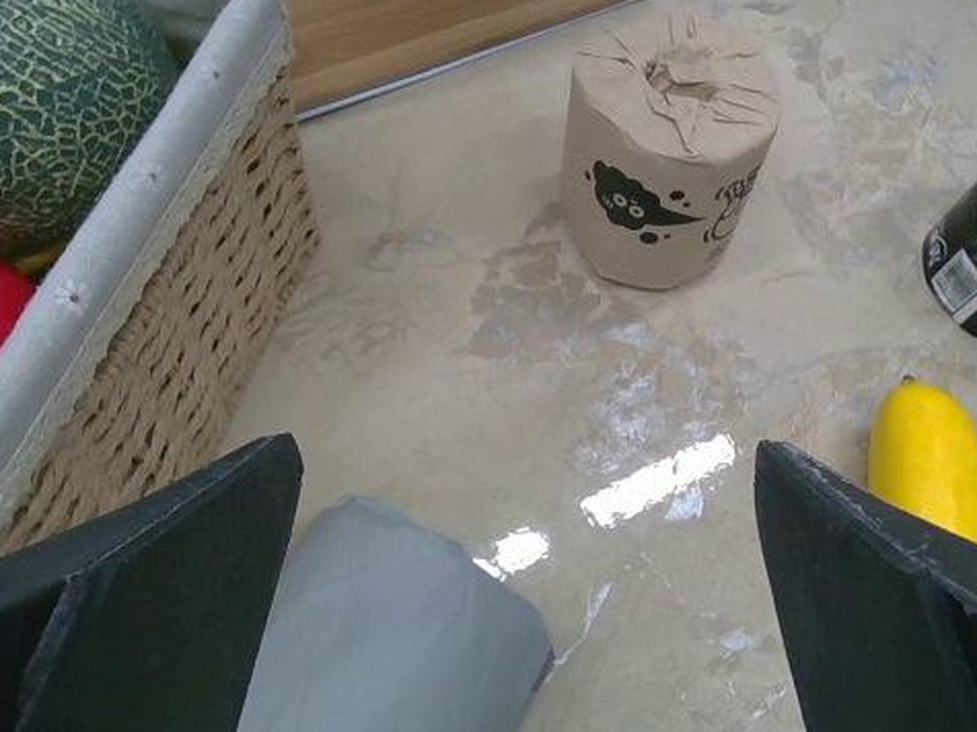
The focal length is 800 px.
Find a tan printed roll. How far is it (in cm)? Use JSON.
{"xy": [671, 126], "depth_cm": 38.2}
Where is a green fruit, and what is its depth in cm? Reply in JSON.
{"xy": [35, 68], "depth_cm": 25.0}
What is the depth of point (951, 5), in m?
0.652
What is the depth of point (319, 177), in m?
0.477
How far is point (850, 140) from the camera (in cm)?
55.7
